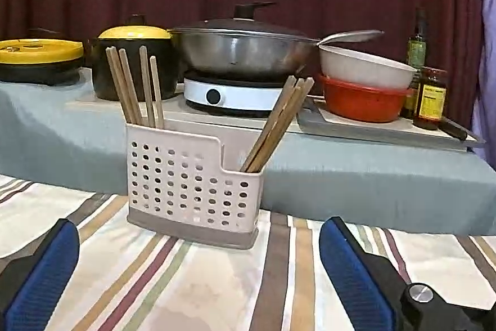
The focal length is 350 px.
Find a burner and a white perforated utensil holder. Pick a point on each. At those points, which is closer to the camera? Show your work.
Burner: pixel (210, 94), depth ≈ 64.6 cm
White perforated utensil holder: pixel (188, 191), depth ≈ 43.7 cm
Comparison: 43.7 < 64.6
Closer: white perforated utensil holder
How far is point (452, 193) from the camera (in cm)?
48.4
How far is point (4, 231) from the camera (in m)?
0.415
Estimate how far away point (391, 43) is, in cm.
95.0
